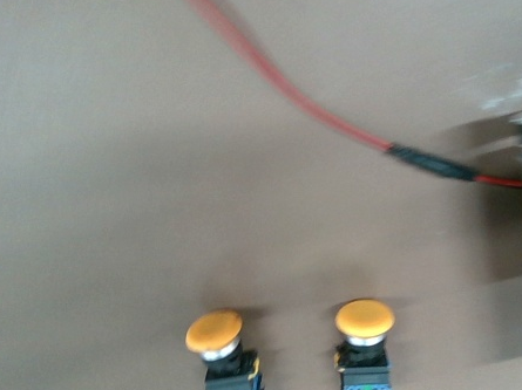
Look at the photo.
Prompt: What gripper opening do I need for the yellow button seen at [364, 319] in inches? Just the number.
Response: 1.5

